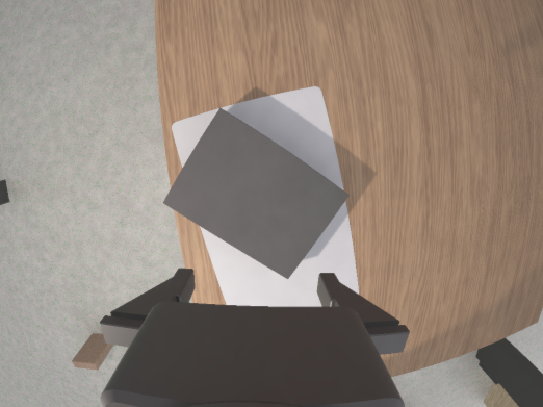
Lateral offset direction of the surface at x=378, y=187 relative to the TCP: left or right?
Right
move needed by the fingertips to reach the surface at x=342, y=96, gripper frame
14.6cm to the right / 16.8cm up / 35.6cm forward
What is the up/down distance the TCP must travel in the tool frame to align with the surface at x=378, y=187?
0.5cm up
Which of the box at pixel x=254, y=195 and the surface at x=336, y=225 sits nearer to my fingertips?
The box at pixel x=254, y=195
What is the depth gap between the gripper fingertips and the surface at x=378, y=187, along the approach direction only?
35.7cm
